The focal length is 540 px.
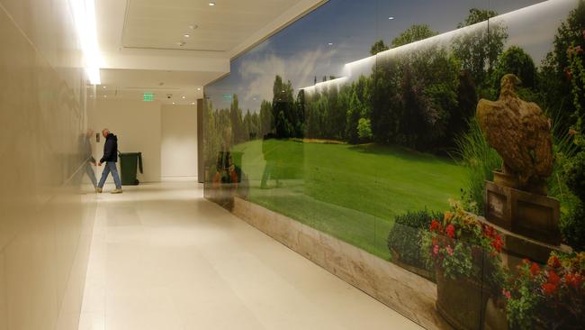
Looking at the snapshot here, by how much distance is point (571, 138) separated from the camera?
3.08 metres

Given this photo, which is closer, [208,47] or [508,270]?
[508,270]

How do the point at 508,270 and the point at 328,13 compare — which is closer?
the point at 508,270

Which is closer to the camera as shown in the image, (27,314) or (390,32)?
(27,314)

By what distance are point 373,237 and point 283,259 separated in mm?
2189

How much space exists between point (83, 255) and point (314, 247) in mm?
2974

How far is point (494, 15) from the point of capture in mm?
3748

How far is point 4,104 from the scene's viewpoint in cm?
139

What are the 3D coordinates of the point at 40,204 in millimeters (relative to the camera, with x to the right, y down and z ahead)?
(-994, 155, 2117)

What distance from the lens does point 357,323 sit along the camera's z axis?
16.1ft

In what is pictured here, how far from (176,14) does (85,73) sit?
1913 mm

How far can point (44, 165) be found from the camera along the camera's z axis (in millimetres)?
2318

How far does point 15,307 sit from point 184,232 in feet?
27.5

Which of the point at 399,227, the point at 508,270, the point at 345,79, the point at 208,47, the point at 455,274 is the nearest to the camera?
the point at 508,270

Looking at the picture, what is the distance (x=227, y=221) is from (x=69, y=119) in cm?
709

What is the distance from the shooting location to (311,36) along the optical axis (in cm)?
754

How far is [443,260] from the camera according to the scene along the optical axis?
14.5 ft

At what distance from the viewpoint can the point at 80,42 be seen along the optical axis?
20.8ft

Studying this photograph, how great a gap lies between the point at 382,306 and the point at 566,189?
8.81ft

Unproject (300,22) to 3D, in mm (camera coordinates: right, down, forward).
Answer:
(115, -2125, 8031)

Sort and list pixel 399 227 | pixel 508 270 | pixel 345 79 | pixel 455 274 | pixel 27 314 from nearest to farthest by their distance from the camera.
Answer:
pixel 27 314, pixel 508 270, pixel 455 274, pixel 399 227, pixel 345 79

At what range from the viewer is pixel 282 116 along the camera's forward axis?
348 inches

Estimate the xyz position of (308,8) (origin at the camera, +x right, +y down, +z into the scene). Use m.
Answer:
(0.22, -2.22, 7.61)
